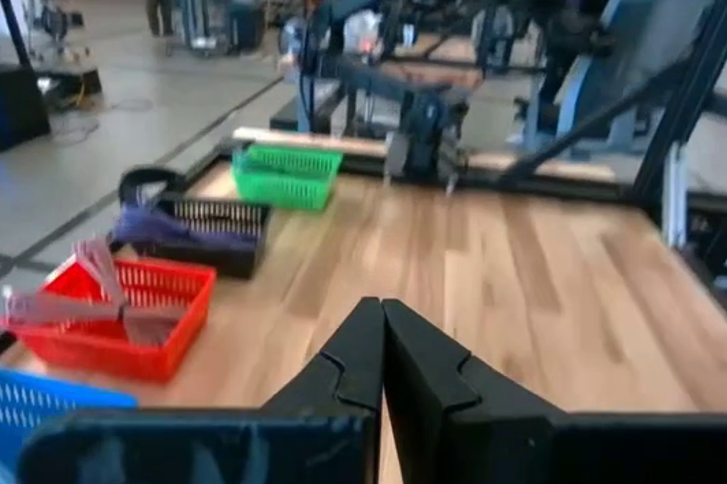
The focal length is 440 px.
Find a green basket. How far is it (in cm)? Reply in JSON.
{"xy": [282, 175], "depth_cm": 66.1}
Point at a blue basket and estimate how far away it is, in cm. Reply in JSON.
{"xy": [28, 398], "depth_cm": 32.5}
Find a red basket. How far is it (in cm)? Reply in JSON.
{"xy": [73, 343], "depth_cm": 36.3}
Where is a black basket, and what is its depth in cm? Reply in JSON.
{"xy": [207, 213], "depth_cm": 58.1}
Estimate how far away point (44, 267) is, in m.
1.931
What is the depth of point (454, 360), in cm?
7.3
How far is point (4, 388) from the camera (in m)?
0.324
